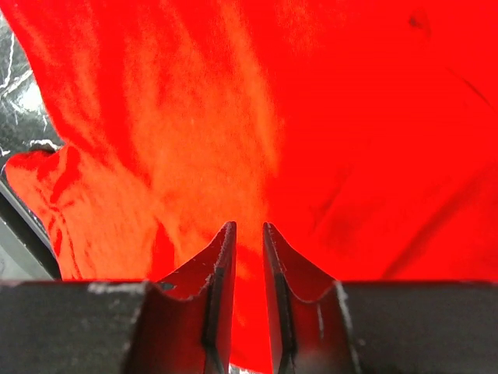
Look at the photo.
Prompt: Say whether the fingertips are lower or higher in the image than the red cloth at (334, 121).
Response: The fingertips are lower in the image.

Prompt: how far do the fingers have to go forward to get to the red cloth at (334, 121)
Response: 37 mm from the fingertips.

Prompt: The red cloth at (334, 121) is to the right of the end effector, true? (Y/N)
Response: Y

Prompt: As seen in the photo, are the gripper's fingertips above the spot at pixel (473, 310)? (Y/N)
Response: Y.

